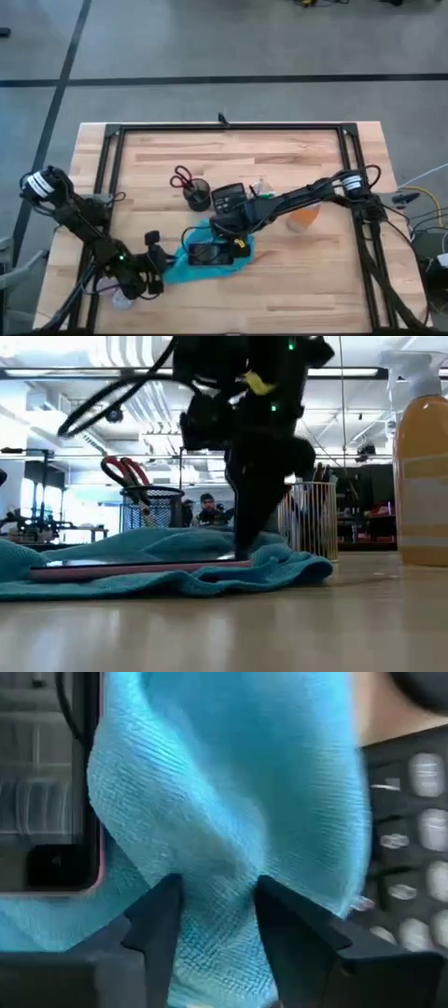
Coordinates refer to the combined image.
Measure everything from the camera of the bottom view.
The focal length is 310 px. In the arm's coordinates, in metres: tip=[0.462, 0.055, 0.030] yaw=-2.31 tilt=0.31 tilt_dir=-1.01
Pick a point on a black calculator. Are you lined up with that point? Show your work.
Black calculator: pixel (431, 840)
Going straight down, the gripper lands at: (225, 892)
Offset right in the picture ≈ 0.083 m
Offset up in the picture ≈ 0.019 m
Picture right, in the arm's axes = (cos(yaw), sin(yaw)) = (cos(-2.31), sin(-2.31)) = (-0.674, -0.739)
Picture up, in the arm's axes = (-sin(yaw), cos(yaw)) = (0.739, -0.674)
Move = offset right × picture right + offset up × picture up = 0.083 × (-0.674, -0.739) + 0.019 × (0.739, -0.674) = (-0.042, -0.074) m
New position = tip + move = (0.462, 0.055) + (-0.042, -0.074) = (0.420, -0.019) m
Distance to move = √((-0.042)² + (-0.074)²) = 0.085 m
Lined up (within 0.02 m)? 0.085 ≥ 0.02, so no
